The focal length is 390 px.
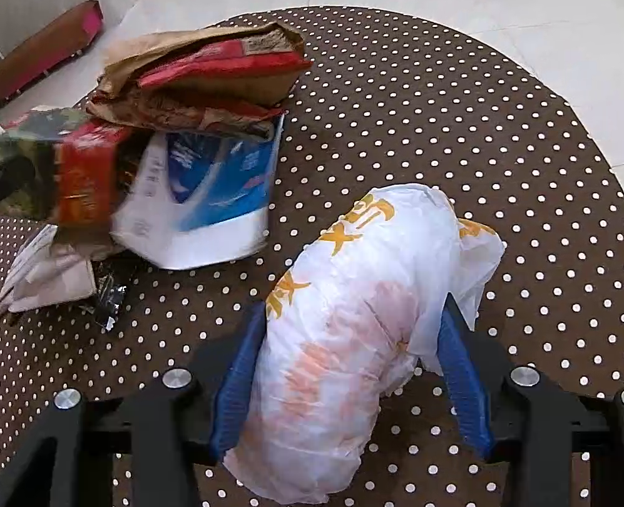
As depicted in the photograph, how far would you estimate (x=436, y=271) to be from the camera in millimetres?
111

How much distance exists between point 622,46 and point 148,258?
181.9cm

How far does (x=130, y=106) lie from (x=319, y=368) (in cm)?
15.2

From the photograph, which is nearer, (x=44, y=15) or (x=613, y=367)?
(x=613, y=367)

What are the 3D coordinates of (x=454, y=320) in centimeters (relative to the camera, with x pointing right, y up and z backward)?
(3.9, -1.9, -10.2)

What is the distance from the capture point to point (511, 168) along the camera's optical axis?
0.18 m

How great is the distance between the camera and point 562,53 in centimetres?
109.6

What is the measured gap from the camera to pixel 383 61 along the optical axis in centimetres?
24.7

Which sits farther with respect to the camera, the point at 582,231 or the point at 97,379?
the point at 97,379

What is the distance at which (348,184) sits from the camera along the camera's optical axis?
0.20 metres

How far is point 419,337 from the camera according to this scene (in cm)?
10.8

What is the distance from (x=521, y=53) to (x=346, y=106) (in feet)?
4.41

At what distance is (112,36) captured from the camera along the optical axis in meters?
2.30

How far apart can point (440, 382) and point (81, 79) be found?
2752 mm

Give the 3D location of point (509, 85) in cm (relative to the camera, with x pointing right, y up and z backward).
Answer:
(12.5, 10.6, -20.7)

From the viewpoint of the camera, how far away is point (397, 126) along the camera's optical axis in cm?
21.4

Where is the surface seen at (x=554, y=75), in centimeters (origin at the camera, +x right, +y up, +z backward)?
(85.0, 61.1, -105.8)

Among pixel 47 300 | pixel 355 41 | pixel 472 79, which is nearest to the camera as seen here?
pixel 47 300

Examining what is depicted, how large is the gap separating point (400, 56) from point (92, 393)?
11.72 inches

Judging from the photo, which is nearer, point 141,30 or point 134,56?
point 134,56

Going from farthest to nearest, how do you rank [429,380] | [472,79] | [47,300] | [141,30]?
[141,30] → [472,79] → [47,300] → [429,380]

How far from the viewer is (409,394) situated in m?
0.15

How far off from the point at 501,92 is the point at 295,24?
195 millimetres
